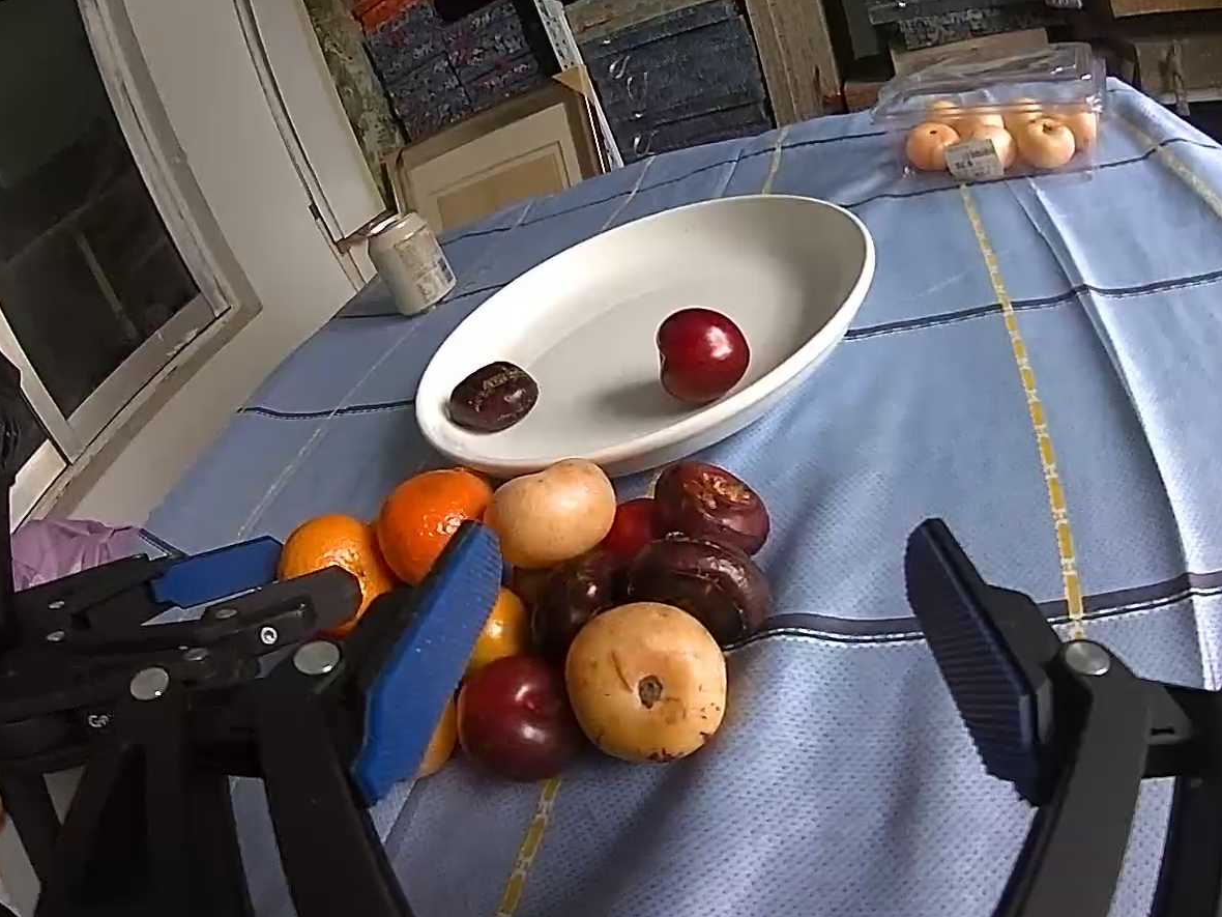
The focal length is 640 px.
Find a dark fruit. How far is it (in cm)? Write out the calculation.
Position in the image: (696, 498)
Edge pixels: (654, 491), (768, 518)
Span in pixels = sqrt((768 - 654)**2 + (518 - 491)**2) = 117 px
Physical span ~ 4.0 cm
Depth = focal length * physical span / span in pixels = 640 * 4.0 / 117 = 21.9 cm
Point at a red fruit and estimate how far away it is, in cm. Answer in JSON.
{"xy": [517, 723], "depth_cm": 15.2}
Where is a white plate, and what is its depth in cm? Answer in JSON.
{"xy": [782, 264], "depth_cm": 37.1}
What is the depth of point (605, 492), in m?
0.203
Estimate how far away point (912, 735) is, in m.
0.144
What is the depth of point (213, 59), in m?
1.091
